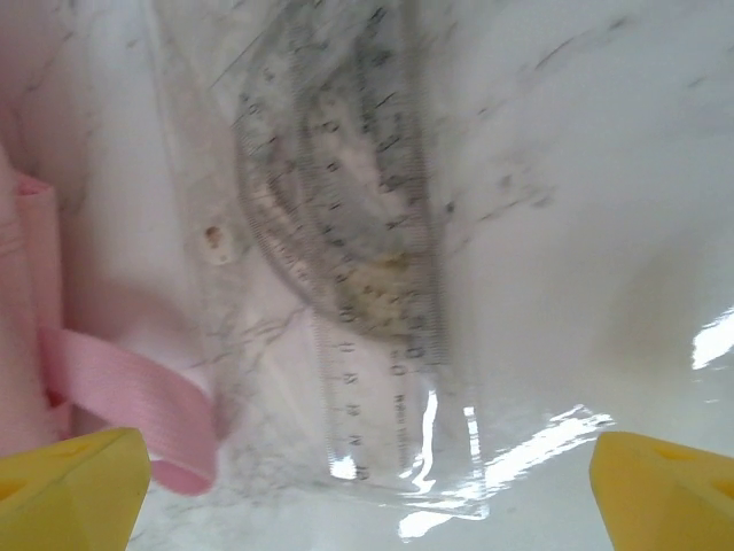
Prompt: Camera-to-surface at (457, 229) range? Answer in cm.
Response: 11.7 cm

Prompt: How much distance separates the camera from the surface at (132, 486)? Answer in cm.
Response: 8.9 cm

Prompt: The surface at (713, 305) or the surface at (506, 417), which one's closer?
Response: the surface at (713, 305)

Prompt: How far is the surface at (91, 161) from me, looking through this camera? Answer in cm.
Response: 15.7 cm

